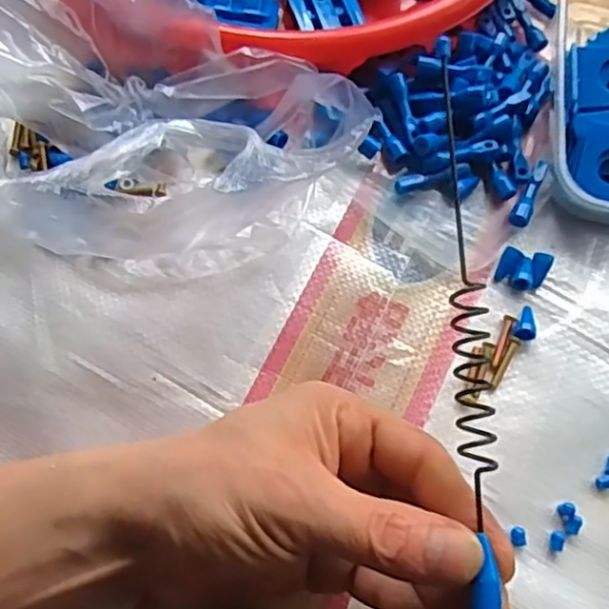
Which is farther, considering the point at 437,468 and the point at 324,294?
the point at 324,294

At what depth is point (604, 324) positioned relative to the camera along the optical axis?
0.33 metres

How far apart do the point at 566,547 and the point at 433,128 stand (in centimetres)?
19.7

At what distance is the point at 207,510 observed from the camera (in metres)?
0.21

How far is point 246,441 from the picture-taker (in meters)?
0.22

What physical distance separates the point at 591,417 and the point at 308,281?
0.14m

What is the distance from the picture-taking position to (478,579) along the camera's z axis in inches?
8.19

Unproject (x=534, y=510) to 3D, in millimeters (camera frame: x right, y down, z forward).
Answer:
(95, 86, 298)

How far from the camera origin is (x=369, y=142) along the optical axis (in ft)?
1.12

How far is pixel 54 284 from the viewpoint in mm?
309

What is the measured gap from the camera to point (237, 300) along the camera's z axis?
1.037 ft

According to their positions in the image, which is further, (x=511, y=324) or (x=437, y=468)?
(x=511, y=324)

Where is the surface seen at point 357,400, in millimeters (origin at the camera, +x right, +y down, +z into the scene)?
(18, 34, 248)

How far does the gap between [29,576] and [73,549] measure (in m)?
0.02

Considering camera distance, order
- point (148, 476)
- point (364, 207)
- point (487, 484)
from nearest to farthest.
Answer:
point (148, 476), point (487, 484), point (364, 207)

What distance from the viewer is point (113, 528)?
0.23m

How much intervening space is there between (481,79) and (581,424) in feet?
0.57

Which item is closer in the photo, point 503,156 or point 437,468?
point 437,468

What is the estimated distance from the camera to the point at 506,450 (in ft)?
1.00

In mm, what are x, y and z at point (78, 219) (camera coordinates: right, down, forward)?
(-85, -32, 248)

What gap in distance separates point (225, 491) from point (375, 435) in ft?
0.19

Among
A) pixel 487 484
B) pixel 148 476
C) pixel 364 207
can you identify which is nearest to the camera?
pixel 148 476

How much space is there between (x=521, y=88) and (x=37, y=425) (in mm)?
289
